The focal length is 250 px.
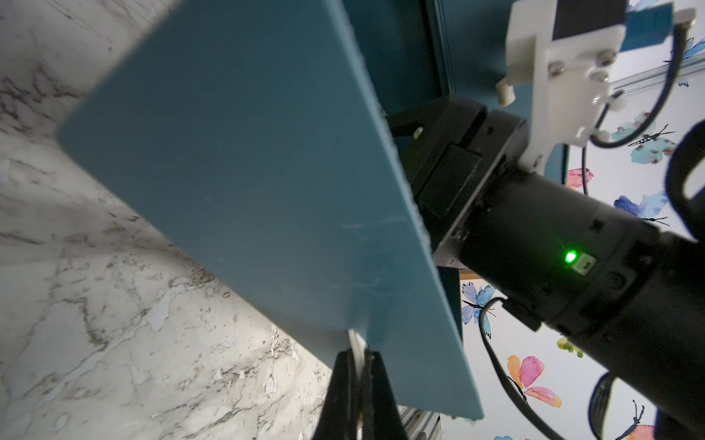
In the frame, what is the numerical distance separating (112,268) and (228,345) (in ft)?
0.25

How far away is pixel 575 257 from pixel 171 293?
0.601 feet

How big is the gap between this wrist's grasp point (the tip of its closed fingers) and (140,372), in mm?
105

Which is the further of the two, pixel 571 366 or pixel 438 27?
pixel 571 366

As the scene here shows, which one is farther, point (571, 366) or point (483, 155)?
point (571, 366)

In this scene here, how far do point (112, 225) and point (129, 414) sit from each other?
0.264 ft

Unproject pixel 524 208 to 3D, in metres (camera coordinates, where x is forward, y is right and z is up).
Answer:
(0.097, 0.066, 0.006)

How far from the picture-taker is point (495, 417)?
0.61 meters

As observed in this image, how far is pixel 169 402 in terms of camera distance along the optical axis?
0.12 m

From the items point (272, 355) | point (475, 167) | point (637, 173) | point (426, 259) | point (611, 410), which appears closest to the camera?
point (426, 259)

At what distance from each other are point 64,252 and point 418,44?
8.44 inches

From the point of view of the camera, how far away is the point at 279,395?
0.620ft

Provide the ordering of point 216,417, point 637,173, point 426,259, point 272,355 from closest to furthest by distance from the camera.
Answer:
point 426,259 < point 216,417 < point 272,355 < point 637,173

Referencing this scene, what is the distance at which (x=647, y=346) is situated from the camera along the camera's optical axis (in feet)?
0.25

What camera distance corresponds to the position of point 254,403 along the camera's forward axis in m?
0.17

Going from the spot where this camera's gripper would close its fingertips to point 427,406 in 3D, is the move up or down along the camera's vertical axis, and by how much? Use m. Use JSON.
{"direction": "down", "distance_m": 0.040}

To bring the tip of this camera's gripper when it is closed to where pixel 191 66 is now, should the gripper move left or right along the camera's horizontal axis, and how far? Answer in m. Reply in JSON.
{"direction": "left", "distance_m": 0.028}

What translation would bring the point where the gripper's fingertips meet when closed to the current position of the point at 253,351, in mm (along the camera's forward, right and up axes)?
(79, -72, -33)

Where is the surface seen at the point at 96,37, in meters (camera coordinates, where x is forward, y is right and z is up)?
(0.119, -0.125, 0.085)

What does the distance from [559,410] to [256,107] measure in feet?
2.67

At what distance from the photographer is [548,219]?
0.09 m

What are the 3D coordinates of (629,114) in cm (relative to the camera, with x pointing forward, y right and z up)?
(69.8, 77.6, 29.4)

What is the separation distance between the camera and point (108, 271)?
111 mm

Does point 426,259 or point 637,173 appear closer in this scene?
point 426,259

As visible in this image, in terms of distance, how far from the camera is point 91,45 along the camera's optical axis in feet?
0.39

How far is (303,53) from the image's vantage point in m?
0.04
